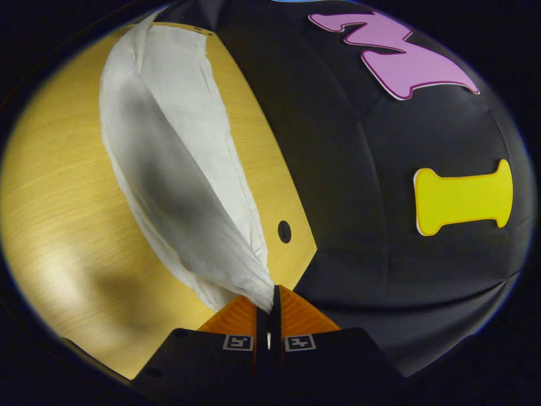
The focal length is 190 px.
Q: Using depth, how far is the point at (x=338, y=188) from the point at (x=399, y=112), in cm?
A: approx. 23.3cm
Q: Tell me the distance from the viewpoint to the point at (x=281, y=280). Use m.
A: approx. 0.358m
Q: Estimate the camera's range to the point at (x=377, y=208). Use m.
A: approx. 0.340m
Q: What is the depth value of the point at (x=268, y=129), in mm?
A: approx. 431mm
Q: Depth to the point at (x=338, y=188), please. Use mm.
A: approx. 380mm
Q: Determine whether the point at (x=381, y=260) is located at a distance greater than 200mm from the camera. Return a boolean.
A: true
